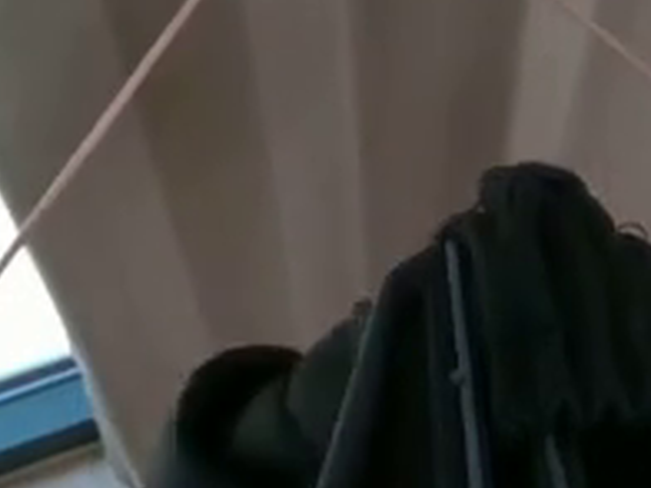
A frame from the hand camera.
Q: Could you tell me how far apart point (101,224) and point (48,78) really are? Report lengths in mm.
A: 152 mm
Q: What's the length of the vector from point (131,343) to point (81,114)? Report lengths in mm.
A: 262 mm
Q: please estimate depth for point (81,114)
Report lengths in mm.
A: 779 mm
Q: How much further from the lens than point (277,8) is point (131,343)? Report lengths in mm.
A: 214 mm
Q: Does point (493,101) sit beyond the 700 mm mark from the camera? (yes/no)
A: Yes
